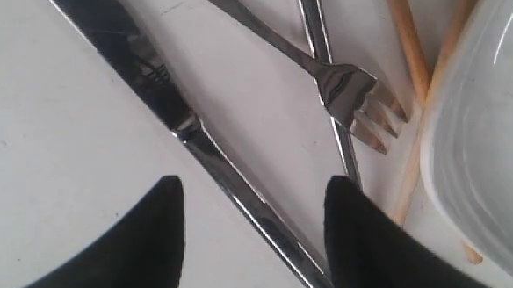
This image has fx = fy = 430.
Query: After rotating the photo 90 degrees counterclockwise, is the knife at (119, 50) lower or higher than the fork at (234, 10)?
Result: lower
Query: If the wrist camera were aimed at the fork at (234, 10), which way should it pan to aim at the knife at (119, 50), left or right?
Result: left
